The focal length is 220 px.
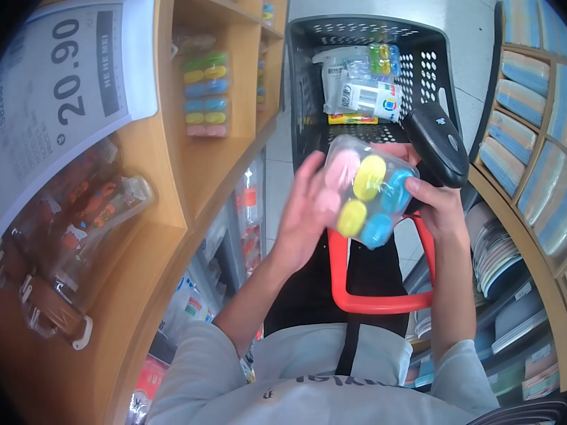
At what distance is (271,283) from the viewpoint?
0.987ft

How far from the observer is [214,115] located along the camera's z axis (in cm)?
49.1

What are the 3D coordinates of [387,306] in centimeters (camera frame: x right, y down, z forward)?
(18.5, 16.6, 33.4)

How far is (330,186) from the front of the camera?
25.7 centimetres

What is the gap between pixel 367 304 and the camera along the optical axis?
34.3cm

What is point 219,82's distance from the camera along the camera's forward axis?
0.448 metres

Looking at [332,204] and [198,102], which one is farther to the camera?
[198,102]

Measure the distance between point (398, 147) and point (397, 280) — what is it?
1.497 feet

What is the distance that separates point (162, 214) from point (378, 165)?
294 millimetres

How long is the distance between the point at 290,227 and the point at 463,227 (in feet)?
0.743

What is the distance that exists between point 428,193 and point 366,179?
2.87 inches

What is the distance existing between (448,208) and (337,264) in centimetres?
25.0

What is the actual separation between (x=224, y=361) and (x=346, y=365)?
245mm

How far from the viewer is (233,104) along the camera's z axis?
0.543m

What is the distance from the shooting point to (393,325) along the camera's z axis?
1.364ft

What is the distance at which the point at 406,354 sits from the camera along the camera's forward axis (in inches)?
15.67

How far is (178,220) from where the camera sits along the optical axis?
28.7 centimetres

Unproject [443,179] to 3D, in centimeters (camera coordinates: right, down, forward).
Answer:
(16.6, -3.7, 18.2)

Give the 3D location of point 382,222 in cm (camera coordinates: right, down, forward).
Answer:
(12.2, 1.2, 25.2)
